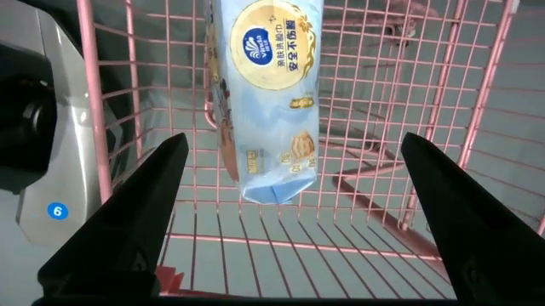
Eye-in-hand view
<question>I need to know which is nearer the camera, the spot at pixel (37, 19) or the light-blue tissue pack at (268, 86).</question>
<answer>The light-blue tissue pack at (268, 86).</answer>
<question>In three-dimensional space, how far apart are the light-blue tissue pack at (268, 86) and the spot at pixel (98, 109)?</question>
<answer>Approximately 4.4 in.</answer>
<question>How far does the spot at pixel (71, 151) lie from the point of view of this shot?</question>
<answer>Approximately 27.3 in.</answer>
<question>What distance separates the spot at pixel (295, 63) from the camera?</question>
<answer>Approximately 7.4 in.</answer>
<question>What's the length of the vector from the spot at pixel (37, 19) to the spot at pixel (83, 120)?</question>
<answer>Approximately 8.8 in.</answer>
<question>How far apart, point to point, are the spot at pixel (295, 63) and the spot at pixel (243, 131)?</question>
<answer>Approximately 2.3 in.</answer>
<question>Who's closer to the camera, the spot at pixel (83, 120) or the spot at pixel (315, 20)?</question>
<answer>The spot at pixel (315, 20).</answer>
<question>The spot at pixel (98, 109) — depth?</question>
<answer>Approximately 6.9 in.</answer>
